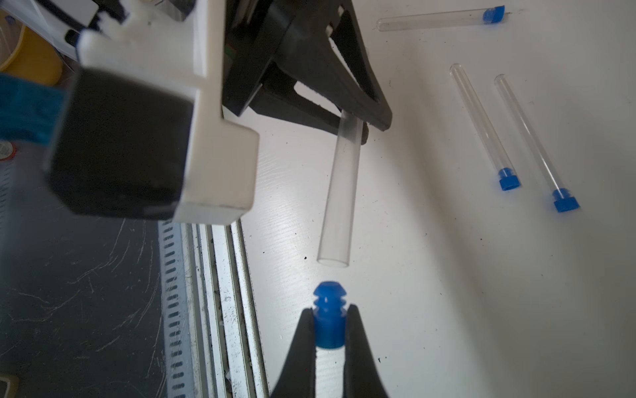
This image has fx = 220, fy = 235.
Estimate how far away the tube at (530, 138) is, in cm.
23.3
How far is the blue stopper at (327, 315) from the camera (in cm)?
8.9
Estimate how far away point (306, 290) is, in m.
0.27
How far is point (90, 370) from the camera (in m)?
0.31
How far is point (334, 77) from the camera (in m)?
0.11
